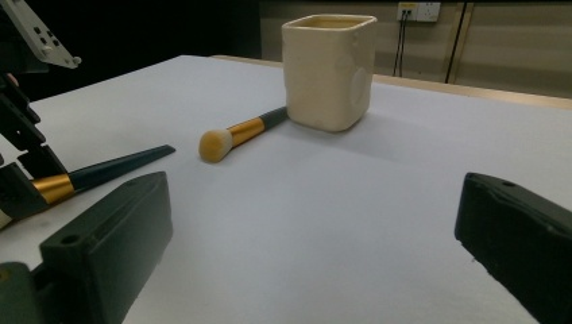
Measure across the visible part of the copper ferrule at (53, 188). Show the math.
Real size ≈ 2.1 cm
Edges: (51, 177), (56, 201)
Size in the image = sqrt((56 - 51)^2 + (201 - 177)^2) = 25 px
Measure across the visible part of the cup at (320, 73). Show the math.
Real size ≈ 9.4 cm
Edges: (283, 73), (371, 73)
Size in the image = 371 - 283 = 88 px
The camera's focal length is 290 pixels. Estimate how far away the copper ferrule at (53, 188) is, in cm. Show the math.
Depth = focal length * real size / size in the image = 290 * 2.1 / 25 = 24.4 cm
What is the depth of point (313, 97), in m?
0.309
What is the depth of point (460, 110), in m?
0.355
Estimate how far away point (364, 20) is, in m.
0.311
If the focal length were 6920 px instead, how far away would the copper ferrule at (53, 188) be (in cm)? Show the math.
Depth = focal length * real size / size in the image = 6920 * 2.1 / 25 = 581.3 cm
